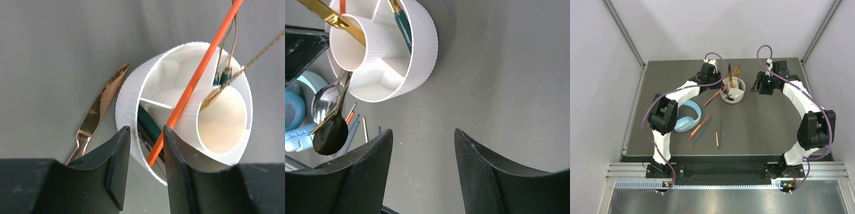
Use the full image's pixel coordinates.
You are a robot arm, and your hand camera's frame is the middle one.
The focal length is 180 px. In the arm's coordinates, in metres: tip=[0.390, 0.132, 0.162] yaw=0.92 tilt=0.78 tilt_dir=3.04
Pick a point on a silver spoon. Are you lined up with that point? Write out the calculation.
Silver spoon: pixel (324, 102)
Where the gripper would land, going straight down: (466, 103)
Gap right in the picture ~ -0.149 m
Gap up in the picture ~ 0.011 m
Picture right, in the arm's axes = (cos(yaw), sin(yaw)) = (cos(0.92), sin(0.92)) = (0.606, 0.796)
Picture up, in the arm's axes = (-sin(yaw), cos(yaw)) = (-0.796, 0.606)
Move = gap right * picture right + gap up * picture up = -0.149 * (0.606, 0.796) + 0.011 * (-0.796, 0.606) = (-0.099, -0.112) m
Goal = tip + move = (0.390, 0.132) + (-0.099, -0.112) = (0.291, 0.020) m
Length of the move = sqrt((-0.099)**2 + (-0.112)**2) = 0.149 m
Lined up (within 0.02 m)? 0.149 >= 0.02, so no
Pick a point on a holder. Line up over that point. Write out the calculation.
Holder: pixel (420, 44)
Where the gripper would land, going straight down: (466, 103)
Gap right in the picture ~ -0.037 m
Gap up in the picture ~ 0.080 m
Picture right, in the arm's axes = (cos(yaw), sin(yaw)) = (cos(0.92), sin(0.92)) = (0.606, 0.796)
Picture up, in the arm's axes = (-sin(yaw), cos(yaw)) = (-0.796, 0.606)
Move = gap right * picture right + gap up * picture up = -0.037 * (0.606, 0.796) + 0.080 * (-0.796, 0.606) = (-0.086, 0.019) m
Goal = tip + move = (0.390, 0.132) + (-0.086, 0.019) = (0.304, 0.151) m
Length of the move = sqrt((-0.086)**2 + 0.019**2) = 0.088 m
Already lined up (within 0.02 m)? 0.088 >= 0.02, so no
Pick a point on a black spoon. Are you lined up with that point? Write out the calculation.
Black spoon: pixel (329, 134)
Where the gripper would land, going straight down: (466, 103)
Gap right in the picture ~ -0.125 m
Gap up in the picture ~ -0.025 m
Picture right, in the arm's axes = (cos(yaw), sin(yaw)) = (cos(0.92), sin(0.92)) = (0.606, 0.796)
Picture up, in the arm's axes = (-sin(yaw), cos(yaw)) = (-0.796, 0.606)
Move = gap right * picture right + gap up * picture up = -0.125 * (0.606, 0.796) + (-0.025) * (-0.796, 0.606) = (-0.056, -0.115) m
Goal = tip + move = (0.390, 0.132) + (-0.056, -0.115) = (0.334, 0.017) m
Length of the move = sqrt((-0.056)**2 + (-0.115)**2) = 0.128 m
Lined up (within 0.02 m)? 0.128 >= 0.02, so no
